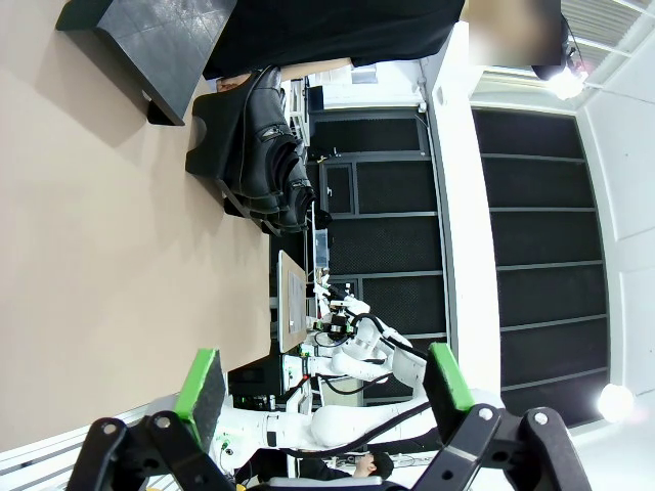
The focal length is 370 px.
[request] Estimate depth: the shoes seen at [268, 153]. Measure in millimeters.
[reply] 631 mm
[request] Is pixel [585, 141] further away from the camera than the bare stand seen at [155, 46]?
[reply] yes
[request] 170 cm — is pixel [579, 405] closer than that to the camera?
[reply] no
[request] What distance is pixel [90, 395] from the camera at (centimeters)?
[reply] 31.4 cm
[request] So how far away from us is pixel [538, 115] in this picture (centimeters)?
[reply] 448.1 cm
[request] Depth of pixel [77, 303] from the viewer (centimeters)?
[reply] 31.4 cm
